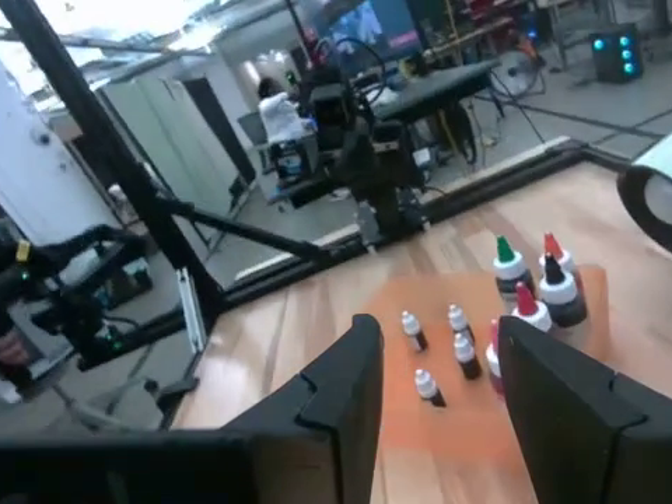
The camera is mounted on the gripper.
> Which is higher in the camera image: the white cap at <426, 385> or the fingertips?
the fingertips
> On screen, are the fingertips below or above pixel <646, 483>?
above
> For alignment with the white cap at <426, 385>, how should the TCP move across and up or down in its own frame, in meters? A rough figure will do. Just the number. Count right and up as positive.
(0.01, -0.20)
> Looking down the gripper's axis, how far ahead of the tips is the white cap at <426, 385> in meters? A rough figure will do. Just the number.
0.24
